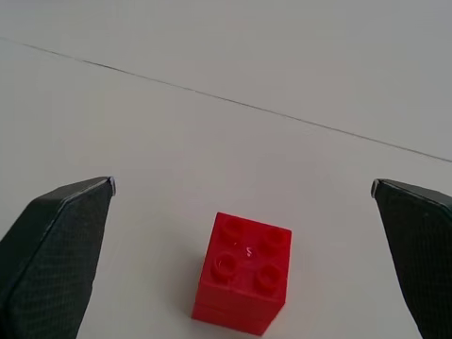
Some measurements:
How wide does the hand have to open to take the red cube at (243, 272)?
Looks like 1 in.
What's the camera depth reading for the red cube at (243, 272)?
Roughly 5 in.
